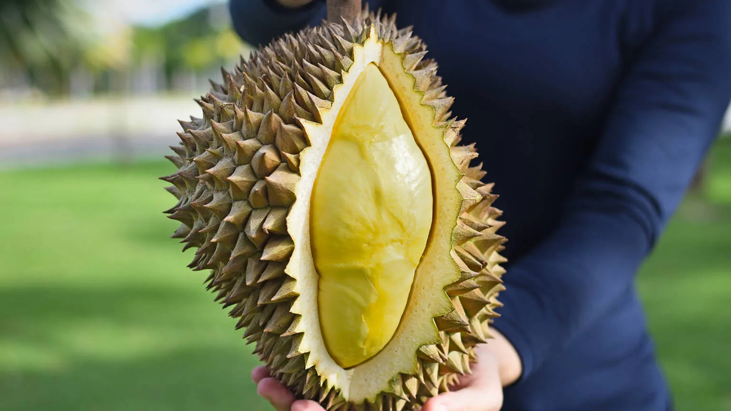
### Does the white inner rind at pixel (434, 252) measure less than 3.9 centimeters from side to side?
no

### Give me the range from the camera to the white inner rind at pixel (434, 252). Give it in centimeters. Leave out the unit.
57.6

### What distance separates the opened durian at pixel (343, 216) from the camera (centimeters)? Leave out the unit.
55.3

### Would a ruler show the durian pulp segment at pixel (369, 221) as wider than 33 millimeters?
yes

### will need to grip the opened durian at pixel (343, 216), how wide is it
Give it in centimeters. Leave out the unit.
17.0

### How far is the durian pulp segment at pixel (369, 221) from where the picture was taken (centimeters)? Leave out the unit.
55.3

